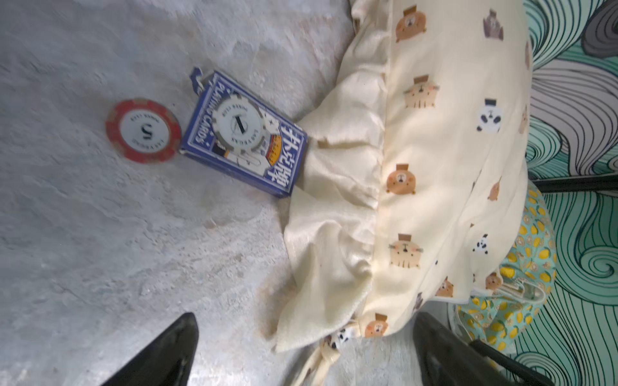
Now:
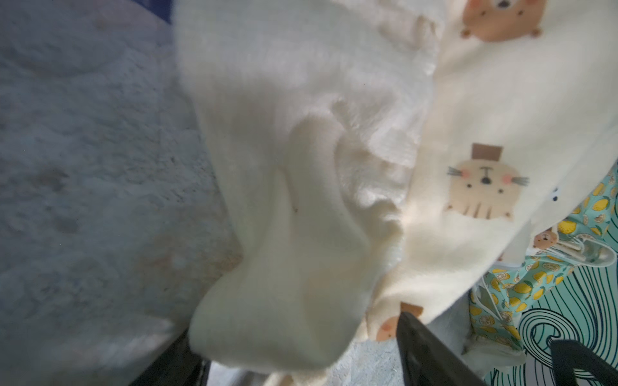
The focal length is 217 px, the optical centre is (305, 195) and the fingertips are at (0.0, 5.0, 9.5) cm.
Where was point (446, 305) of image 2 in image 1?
[398, 315]
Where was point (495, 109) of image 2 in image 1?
[405, 219]
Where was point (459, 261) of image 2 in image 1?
[400, 289]
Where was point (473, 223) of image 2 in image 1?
[403, 270]
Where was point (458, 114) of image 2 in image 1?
[390, 221]
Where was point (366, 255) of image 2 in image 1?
[355, 286]
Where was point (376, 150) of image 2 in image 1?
[356, 238]
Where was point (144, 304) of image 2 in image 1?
[258, 310]
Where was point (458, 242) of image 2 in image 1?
[398, 280]
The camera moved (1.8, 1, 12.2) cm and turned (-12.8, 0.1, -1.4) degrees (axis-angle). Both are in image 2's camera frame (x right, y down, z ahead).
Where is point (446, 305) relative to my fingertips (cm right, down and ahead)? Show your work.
Match in image 1: (398, 315)
Lens distortion: small
Without the rotation = (398, 315) rotated by (12.8, -0.1, 1.4) degrees = (387, 260)
Shift in x = 387 − 446 = -59 px
Pixels from centre = 387 − 305 = 82 px
Depth = (focal length × move right − pixels from centre × move ahead) / shift = (217 × 1.8 − 82 × 12.2) / (-59) = (390.6 − 1000.4) / (-59) = -609.8 / (-59) = 10.3 cm
Right of the camera ≈ 6.7 cm
Down from the camera ≈ 4.9 cm
Offset = (right, down, depth) − fingertips = (6.7, 4.9, 10.3) − (0.0, 5.0, 9.5) = (6.7, -0.1, 0.8) cm
Is that point where the fingertips would close? no
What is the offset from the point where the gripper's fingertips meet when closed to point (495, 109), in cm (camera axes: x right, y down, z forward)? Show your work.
Match in image 1: (405, 219)
Lens distortion: small
Without the rotation = (405, 219) rotated by (12.8, -0.1, 1.4) degrees = (404, 173)
Shift in x = 404 − 495 = -91 px
Pixels from centre = 404 − 305 = 99 px
Depth = (focal length × move right − pixels from centre × move ahead) / shift = (217 × 1.8 − 99 × 12.2) / (-91) = (390.6 − 1207.8) / (-91) = -817.2 / (-91) = 9.0 cm
Right of the camera ≈ 7.9 cm
Down from the camera ≈ -3.4 cm
Offset = (right, down, depth) − fingertips = (7.9, -3.4, 9.0) − (0.0, 5.0, 9.5) = (7.9, -8.4, -0.5) cm
Is that point where the fingertips would close? no
